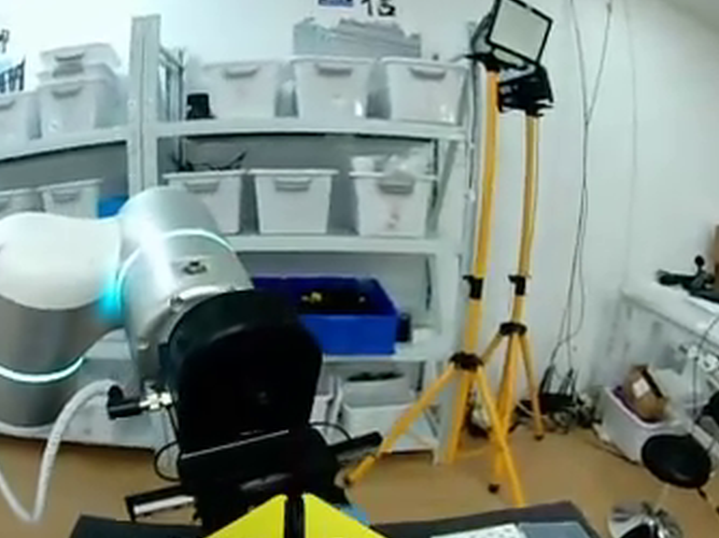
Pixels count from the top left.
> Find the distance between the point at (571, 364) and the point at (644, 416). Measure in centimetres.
67
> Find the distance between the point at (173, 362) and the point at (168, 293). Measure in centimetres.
8
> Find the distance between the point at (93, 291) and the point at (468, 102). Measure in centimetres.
156
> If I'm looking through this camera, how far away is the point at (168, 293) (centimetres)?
26
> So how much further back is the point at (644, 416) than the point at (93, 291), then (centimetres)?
151
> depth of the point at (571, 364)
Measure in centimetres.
244
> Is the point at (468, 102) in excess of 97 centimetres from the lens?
yes
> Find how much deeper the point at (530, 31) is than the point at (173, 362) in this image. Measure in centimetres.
115
